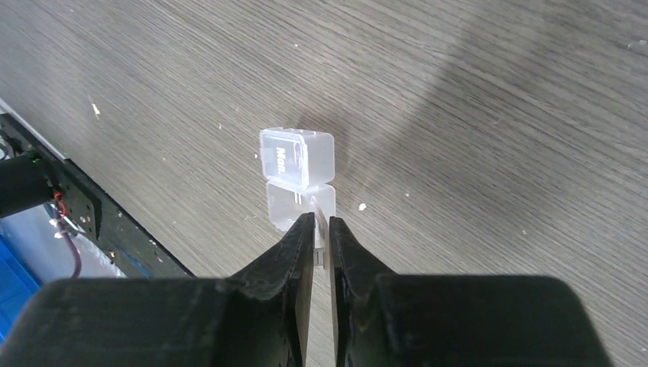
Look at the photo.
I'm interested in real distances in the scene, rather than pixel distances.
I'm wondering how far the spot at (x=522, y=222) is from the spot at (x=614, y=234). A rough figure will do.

Around 33 millimeters, point to point.

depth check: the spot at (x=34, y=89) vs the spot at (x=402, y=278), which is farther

My answer is the spot at (x=34, y=89).

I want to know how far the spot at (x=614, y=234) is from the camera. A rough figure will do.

Looks like 134 millimeters.

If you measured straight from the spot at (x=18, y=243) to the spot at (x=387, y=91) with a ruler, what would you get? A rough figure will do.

My estimate is 811 millimeters.

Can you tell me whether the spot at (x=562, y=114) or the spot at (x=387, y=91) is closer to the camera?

The spot at (x=562, y=114), by the look of it.

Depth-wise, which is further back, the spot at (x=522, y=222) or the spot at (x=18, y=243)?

The more distant is the spot at (x=18, y=243).

